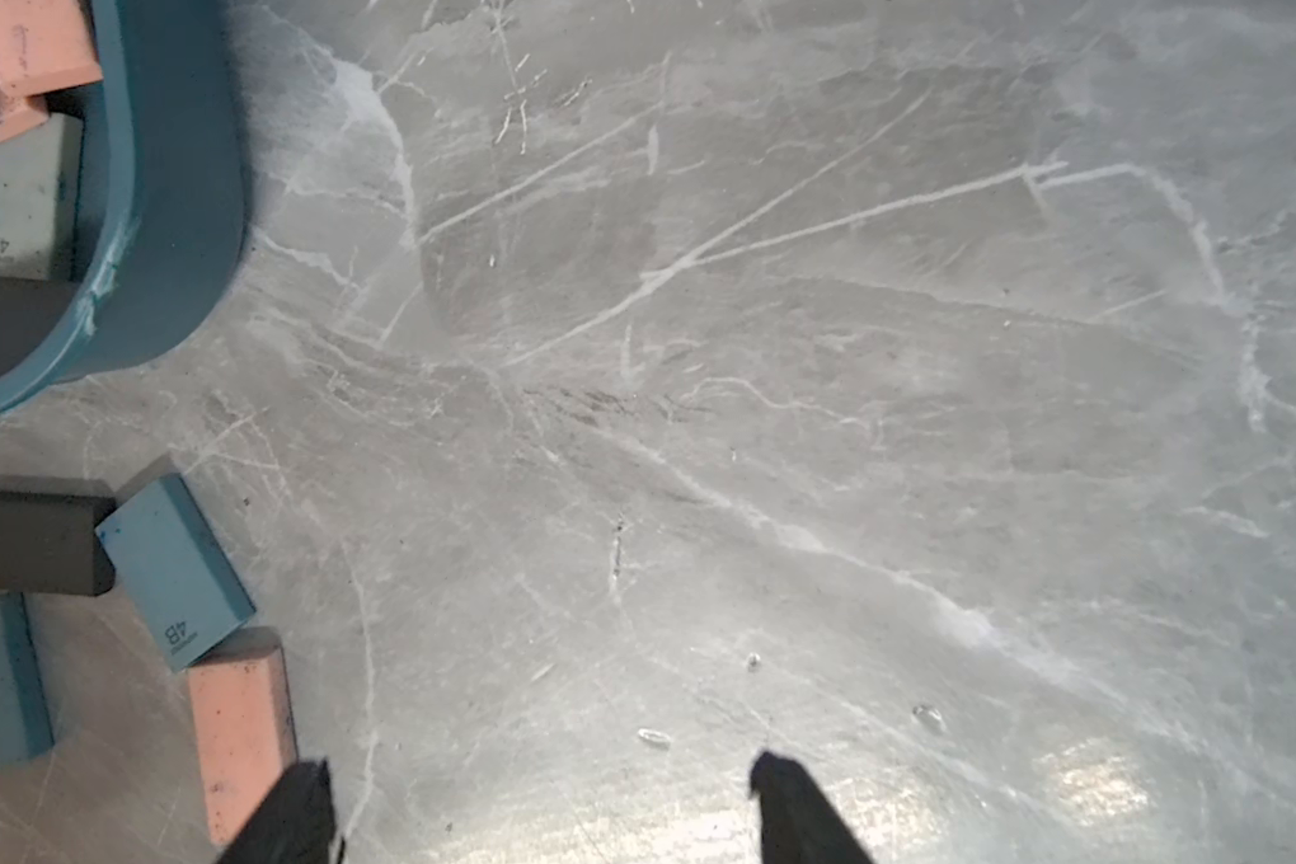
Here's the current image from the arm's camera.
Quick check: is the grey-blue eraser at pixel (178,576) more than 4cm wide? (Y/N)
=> N
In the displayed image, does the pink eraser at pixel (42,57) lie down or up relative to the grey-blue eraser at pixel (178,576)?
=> up
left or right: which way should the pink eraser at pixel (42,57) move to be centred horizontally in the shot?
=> right
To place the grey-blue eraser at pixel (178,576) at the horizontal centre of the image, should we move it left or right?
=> right
